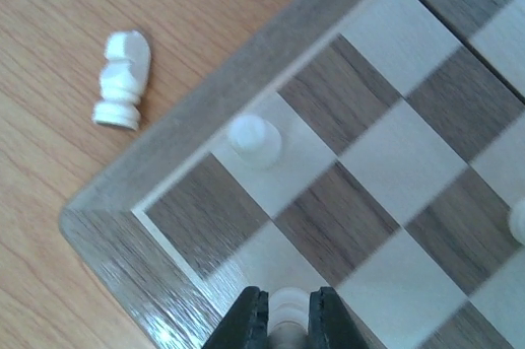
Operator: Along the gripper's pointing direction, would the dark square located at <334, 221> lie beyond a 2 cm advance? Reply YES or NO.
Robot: YES
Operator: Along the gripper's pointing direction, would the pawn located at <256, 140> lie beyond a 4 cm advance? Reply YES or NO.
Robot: NO
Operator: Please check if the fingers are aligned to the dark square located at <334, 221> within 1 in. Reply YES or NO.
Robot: YES
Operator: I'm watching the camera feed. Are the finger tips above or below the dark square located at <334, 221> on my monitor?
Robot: below
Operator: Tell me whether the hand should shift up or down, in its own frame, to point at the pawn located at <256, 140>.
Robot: up
